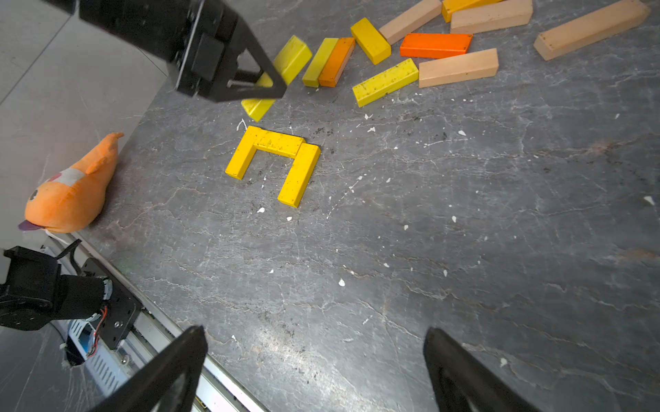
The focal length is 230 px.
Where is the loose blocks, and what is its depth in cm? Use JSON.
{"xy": [459, 68], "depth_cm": 30.1}
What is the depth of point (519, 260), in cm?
22.3
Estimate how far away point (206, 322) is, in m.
0.320
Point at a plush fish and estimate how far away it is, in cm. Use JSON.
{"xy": [71, 192], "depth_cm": 44.0}
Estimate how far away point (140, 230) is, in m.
0.439
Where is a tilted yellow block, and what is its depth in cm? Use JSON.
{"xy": [295, 57], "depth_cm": 23.6}
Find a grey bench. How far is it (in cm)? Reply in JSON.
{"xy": [393, 256], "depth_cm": 26.4}
